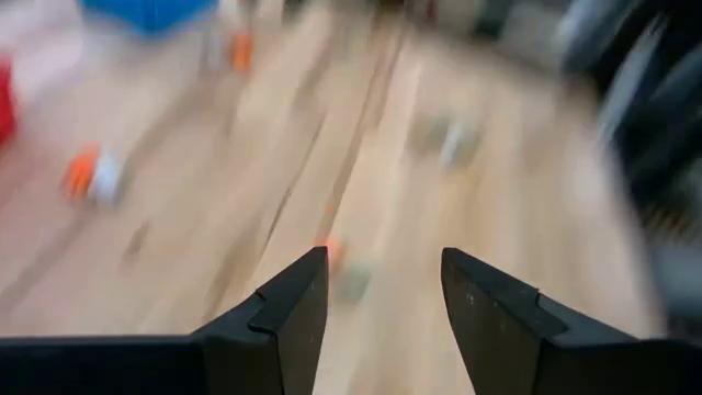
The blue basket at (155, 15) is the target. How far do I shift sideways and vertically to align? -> 21.5 cm to the left and 11.0 cm up in the tool frame.
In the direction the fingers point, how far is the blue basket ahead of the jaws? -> The blue basket: 30.6 cm.
